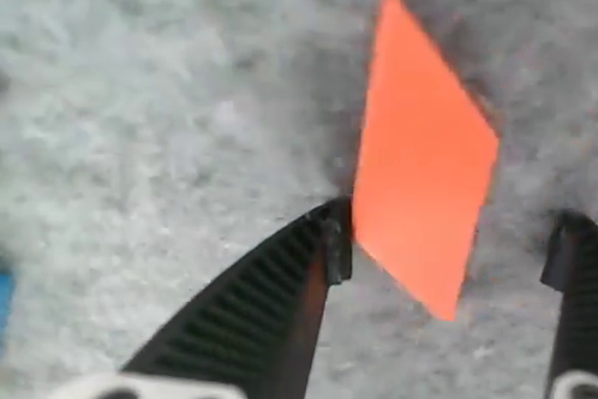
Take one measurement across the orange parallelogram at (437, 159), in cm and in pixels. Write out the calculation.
Physical size ≈ 2.7 cm
Edge pixels: (360, 149), (494, 167)
Apparent size = √((494 - 360)² + (167 - 149)²) = 135 px
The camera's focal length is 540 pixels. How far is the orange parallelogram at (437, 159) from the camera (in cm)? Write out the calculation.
Distance = focal length · physical size / apparent size = 540 · 2.7 / 135 = 10.8 cm
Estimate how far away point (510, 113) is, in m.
0.11
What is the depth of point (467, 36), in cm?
10.3
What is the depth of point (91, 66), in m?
0.11
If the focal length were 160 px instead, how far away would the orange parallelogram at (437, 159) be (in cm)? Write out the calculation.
Distance = focal length · physical size / apparent size = 160 · 2.7 / 135 = 3.2 cm
